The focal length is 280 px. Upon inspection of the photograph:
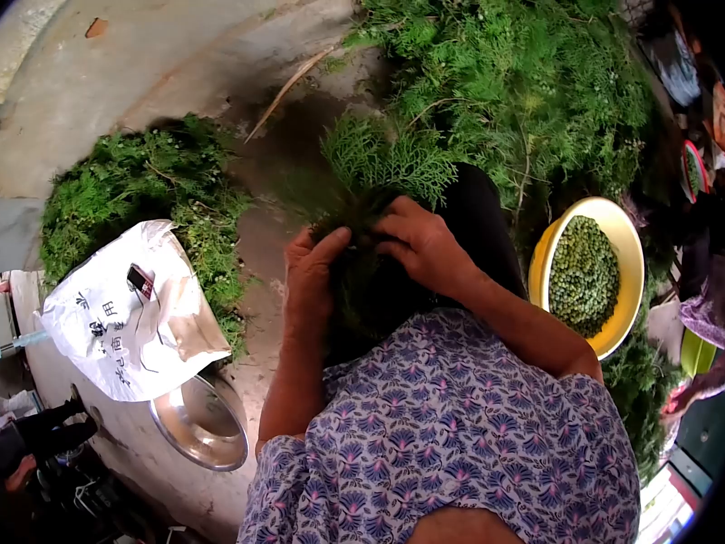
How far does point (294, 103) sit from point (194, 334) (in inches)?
30.68

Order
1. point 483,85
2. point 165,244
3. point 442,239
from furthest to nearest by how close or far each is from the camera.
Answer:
point 165,244 → point 483,85 → point 442,239

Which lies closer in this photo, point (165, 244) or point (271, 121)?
point (165, 244)

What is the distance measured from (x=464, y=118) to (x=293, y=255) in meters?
0.58

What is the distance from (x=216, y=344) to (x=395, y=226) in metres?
0.70

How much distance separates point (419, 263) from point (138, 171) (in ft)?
2.84

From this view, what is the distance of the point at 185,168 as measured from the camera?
68.1cm

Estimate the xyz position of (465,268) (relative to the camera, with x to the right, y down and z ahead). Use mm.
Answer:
(100, -3, 257)

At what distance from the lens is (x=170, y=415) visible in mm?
814

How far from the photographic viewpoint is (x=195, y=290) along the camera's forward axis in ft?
2.32

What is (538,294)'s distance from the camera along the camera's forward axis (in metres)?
0.58

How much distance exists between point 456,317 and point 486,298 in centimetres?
7.8

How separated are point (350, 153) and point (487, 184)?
0.21 m

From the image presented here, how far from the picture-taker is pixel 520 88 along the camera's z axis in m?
0.52

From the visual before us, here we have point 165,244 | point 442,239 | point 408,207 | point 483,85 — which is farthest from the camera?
point 165,244

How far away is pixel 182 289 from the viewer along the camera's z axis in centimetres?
67.6

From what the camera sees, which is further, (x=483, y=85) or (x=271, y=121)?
(x=271, y=121)

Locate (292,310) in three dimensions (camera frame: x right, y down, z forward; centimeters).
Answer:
(-7.3, 4.1, 28.4)

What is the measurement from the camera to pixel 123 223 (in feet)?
2.07

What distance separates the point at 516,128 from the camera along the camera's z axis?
56.4cm

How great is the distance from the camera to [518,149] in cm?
57.9

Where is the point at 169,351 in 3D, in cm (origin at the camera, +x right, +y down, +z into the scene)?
(-52.0, 22.0, 60.3)

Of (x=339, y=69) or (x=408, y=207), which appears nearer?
(x=408, y=207)
